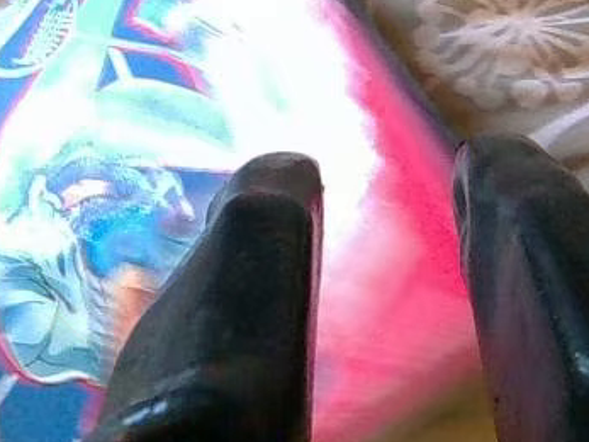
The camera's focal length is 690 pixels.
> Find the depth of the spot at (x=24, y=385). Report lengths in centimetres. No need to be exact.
22 centimetres.
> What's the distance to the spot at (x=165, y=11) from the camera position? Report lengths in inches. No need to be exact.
Roughly 9 inches.
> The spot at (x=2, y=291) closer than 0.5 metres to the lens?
Yes.
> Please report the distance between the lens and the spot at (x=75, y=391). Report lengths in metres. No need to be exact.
0.21 metres.
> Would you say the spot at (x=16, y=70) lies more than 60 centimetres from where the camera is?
No.
